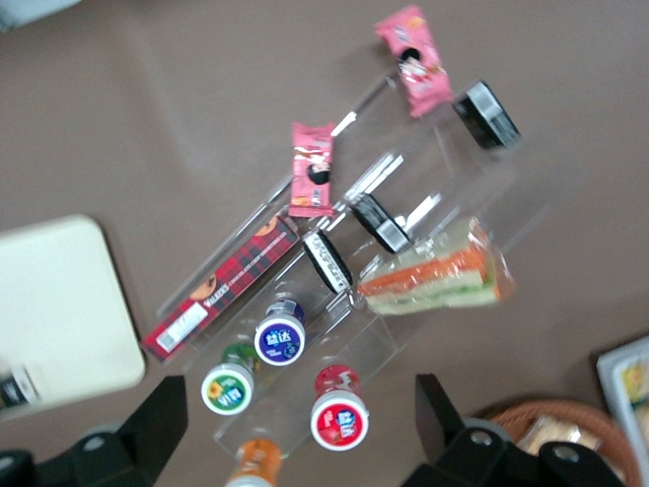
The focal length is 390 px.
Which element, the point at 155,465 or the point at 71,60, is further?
the point at 71,60

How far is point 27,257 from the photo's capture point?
577mm

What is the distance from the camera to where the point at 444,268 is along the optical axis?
13.93 inches

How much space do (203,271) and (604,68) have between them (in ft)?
2.146

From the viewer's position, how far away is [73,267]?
0.580 meters

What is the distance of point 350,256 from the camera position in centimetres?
58.6

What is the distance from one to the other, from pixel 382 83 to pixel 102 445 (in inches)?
21.87

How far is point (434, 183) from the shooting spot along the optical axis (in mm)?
576

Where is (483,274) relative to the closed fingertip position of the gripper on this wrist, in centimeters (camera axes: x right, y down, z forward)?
(14.2, -2.7, 18.0)

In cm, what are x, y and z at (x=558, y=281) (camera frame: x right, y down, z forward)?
(35.3, 5.8, 59.7)

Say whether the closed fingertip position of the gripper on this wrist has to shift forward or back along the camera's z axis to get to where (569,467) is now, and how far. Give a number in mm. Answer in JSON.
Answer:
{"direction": "back", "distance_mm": 71}

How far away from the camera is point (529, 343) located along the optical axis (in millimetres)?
609

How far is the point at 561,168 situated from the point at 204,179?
1.728 ft

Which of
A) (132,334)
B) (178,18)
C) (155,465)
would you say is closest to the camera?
(155,465)

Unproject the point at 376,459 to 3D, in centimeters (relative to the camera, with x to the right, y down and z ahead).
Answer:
(7.7, 34.9, 63.0)

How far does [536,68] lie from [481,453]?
61.4 cm

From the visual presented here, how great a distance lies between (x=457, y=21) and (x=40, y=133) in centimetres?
61.8

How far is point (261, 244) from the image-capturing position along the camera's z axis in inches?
18.54

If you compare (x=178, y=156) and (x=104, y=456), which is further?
(x=178, y=156)

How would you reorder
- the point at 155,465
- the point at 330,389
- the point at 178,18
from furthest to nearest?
the point at 178,18 > the point at 330,389 > the point at 155,465

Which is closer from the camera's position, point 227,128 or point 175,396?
point 175,396

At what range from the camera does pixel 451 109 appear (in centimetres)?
56.2

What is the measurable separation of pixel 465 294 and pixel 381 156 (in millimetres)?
287

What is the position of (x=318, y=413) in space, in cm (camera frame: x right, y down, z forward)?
(-1.0, 16.2, 37.3)

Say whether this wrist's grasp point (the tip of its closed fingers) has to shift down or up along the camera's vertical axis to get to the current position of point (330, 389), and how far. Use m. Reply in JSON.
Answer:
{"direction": "down", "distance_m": 0.095}

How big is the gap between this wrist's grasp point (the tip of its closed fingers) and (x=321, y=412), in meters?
0.243

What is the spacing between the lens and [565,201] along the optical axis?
0.581 metres
